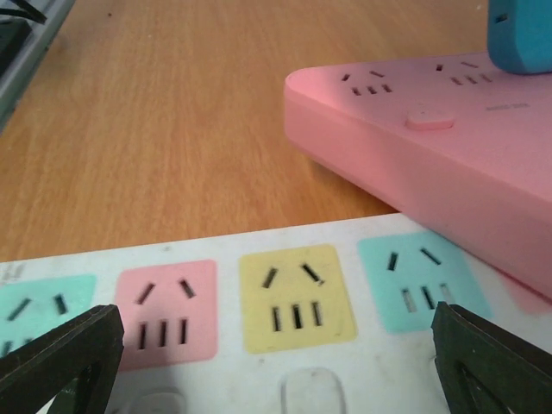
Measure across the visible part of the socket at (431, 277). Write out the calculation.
True span: about 3.4 cm
Opposite edges: (371, 289), (470, 270)
Span in pixels = sqrt((470 - 371)^2 + (289 - 270)^2) = 101 px
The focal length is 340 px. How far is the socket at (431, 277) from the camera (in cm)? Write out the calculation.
Depth = focal length * true span / span in pixels = 340 * 3.4 / 101 = 11.4 cm
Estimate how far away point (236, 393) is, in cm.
9.1
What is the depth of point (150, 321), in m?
0.105
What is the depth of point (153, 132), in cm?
21.6
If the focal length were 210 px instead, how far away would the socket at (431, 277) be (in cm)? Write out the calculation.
Depth = focal length * true span / span in pixels = 210 * 3.4 / 101 = 7.1 cm
